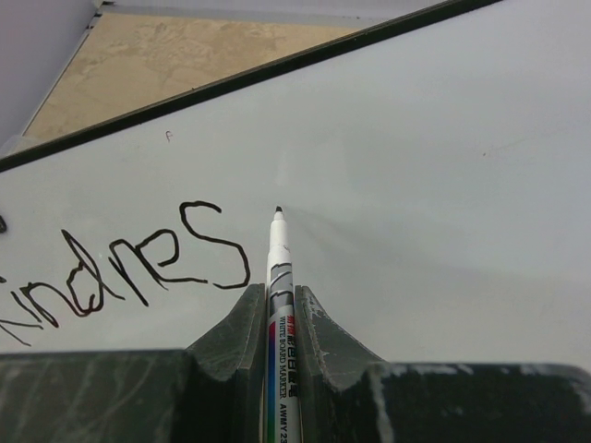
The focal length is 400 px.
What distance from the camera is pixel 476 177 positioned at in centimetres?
19.2

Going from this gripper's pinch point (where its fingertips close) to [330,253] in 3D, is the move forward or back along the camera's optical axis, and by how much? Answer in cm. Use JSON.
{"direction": "forward", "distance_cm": 7.5}

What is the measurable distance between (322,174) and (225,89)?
0.061 meters

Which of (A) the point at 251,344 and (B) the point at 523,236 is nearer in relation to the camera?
(A) the point at 251,344

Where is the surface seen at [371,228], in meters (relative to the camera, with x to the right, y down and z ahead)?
(0.040, 0.004, 0.212)

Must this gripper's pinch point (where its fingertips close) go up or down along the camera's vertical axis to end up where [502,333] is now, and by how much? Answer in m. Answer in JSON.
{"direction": "down", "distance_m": 0.040}

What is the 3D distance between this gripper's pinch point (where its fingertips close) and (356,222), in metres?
0.078

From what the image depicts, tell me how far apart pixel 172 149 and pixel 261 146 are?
0.147 ft

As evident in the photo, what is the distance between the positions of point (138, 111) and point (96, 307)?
14.6 centimetres

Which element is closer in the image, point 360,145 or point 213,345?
point 213,345

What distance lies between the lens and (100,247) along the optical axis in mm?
234

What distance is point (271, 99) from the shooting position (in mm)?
180

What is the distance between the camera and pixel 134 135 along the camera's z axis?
193mm

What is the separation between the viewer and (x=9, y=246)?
23.3 cm

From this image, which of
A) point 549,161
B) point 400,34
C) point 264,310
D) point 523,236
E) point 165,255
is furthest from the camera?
point 165,255

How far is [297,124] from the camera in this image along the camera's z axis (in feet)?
0.609

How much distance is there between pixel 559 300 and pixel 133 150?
0.811 ft

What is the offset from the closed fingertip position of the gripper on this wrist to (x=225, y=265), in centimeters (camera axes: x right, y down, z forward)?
(-3.6, -0.2, 8.9)

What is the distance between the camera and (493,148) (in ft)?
0.601

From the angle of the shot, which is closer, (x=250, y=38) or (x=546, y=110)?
(x=546, y=110)

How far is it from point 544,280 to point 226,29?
55.0 centimetres

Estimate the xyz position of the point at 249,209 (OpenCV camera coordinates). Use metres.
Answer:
(-0.024, -0.006, 0.212)

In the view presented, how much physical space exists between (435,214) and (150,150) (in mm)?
147

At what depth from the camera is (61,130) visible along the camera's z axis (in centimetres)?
61.9

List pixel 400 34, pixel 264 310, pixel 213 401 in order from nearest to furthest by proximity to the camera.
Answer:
pixel 213 401
pixel 264 310
pixel 400 34

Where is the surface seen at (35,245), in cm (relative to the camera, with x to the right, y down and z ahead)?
(-15.4, 1.4, 23.2)

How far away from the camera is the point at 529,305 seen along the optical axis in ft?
0.763
